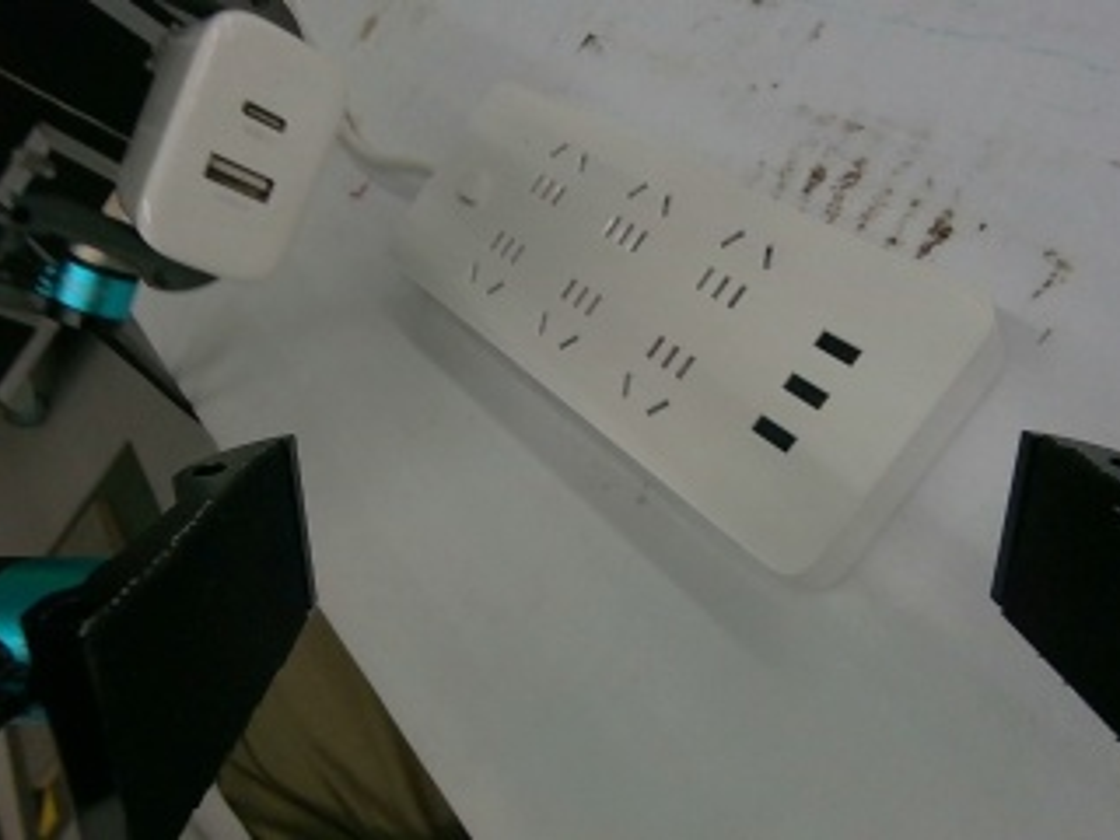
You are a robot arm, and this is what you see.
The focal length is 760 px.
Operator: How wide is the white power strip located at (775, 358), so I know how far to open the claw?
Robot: 8.4 cm.
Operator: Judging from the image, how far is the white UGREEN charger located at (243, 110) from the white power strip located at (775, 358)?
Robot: 14.1 cm.
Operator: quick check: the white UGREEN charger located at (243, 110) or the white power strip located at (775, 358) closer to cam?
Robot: The white UGREEN charger.
